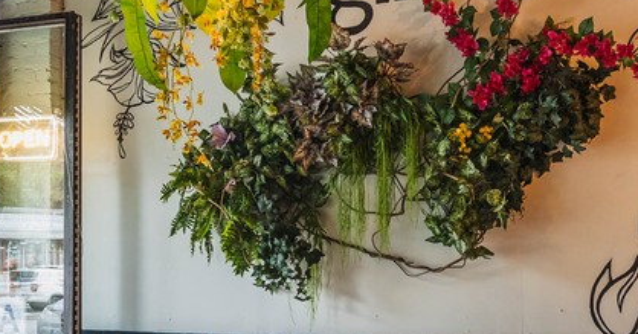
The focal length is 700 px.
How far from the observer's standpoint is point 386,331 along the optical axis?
3660mm

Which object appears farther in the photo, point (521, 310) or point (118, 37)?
point (118, 37)

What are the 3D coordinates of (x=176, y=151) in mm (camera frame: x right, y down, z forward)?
(-820, -82, 4178)

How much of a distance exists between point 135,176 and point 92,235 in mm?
467

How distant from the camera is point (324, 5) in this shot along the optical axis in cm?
183

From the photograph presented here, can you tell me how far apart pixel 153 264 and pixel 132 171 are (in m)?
0.57

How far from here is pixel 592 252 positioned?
3.34 meters

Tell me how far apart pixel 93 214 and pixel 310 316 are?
152 centimetres

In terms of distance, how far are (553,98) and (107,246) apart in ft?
8.98

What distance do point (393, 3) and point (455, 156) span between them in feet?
3.41

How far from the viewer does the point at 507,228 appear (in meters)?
3.47

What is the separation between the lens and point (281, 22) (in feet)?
13.3

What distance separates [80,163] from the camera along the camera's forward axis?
13.6 ft

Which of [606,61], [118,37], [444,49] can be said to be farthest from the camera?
[118,37]

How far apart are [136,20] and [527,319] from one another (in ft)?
7.95

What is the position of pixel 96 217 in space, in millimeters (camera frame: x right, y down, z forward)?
(-1337, 312, 4366)

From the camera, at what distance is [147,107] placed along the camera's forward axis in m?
4.29

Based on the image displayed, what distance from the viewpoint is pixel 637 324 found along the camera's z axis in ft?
10.6

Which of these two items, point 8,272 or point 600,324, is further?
point 8,272

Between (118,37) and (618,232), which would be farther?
(118,37)

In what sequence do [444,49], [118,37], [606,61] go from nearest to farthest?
1. [606,61]
2. [444,49]
3. [118,37]

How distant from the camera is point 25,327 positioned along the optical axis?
4.16 metres

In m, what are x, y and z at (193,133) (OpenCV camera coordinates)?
(-0.68, -0.18, 3.90)
